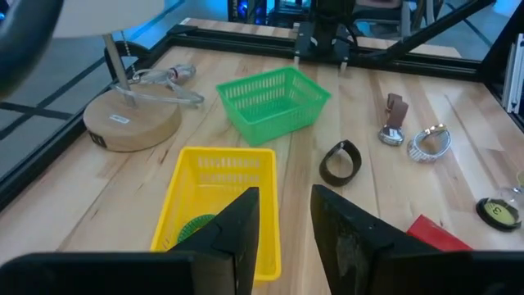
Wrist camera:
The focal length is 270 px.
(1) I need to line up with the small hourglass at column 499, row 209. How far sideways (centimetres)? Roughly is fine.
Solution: Looks like 29 cm to the right.
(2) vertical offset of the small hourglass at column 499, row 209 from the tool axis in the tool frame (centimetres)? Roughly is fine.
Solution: Estimate: 13 cm down.
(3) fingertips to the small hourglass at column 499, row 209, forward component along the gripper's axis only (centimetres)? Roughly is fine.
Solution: Approximately 19 cm.
